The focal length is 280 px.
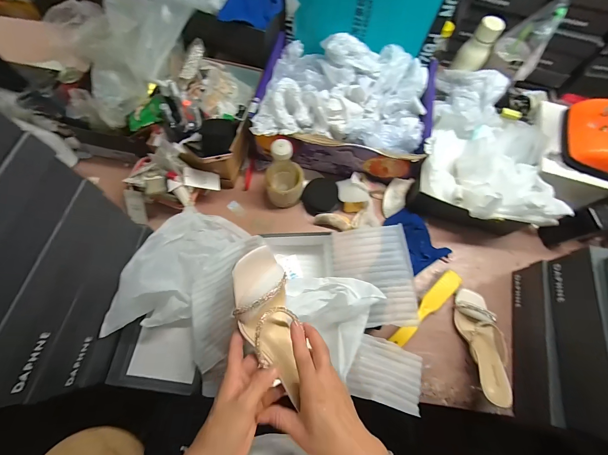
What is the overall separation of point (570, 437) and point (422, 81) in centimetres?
98.7

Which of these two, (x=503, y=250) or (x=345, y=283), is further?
(x=503, y=250)

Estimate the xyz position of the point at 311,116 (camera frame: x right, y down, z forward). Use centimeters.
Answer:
(1.6, -24.6, 62.1)

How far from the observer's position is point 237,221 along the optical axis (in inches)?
26.94

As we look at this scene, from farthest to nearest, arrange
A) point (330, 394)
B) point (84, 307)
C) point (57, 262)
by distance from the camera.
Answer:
point (84, 307), point (57, 262), point (330, 394)

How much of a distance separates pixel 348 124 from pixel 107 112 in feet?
1.717

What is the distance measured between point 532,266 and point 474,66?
0.490m

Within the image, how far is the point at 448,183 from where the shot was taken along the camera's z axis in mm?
654

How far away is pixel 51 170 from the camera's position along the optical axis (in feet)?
1.145

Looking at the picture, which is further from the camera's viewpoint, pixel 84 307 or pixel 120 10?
pixel 120 10

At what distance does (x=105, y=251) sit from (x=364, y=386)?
0.477 metres

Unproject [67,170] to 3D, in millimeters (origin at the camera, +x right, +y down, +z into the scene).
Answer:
(-314, -76, 372)

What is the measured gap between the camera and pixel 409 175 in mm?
667

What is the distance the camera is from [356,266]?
55.5 cm

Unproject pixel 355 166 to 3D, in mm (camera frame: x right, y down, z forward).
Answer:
(122, -145, 668)

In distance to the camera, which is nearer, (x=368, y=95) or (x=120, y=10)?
(x=120, y=10)

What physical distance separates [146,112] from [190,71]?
0.568 feet

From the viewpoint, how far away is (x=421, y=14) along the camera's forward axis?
0.599 meters

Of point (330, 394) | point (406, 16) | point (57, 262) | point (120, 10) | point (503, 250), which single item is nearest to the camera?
point (330, 394)

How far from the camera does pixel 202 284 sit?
55.2 cm

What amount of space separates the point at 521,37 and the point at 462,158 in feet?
0.925

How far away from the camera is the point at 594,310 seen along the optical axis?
0.458 meters

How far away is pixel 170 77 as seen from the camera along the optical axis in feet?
2.151
